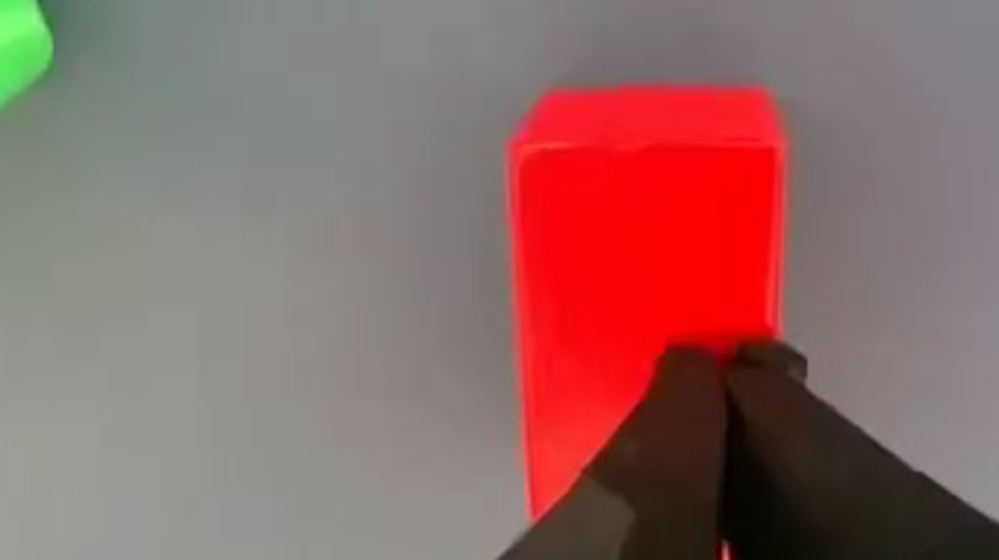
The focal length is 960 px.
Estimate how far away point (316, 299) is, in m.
0.15
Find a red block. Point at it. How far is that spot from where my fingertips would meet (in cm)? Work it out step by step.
Where the fingertips would meet: pixel (715, 400), depth ≈ 11.0 cm
Red block: pixel (643, 254), depth ≈ 10.5 cm
Forward = object depth - fingertip depth = 10.5 - 11.0 = -0.5 cm
Right of the fingertips ≈ -0.8 cm
Down from the fingertips ≈ -1.7 cm
Total distance = sqrt(forward^2 + right^2 + down^2) = sqrt((-0.5)^2 + (-0.8)^2 + (-1.7)^2) = 1.9 cm
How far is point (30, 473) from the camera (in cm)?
16.1
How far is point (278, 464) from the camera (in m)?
0.16
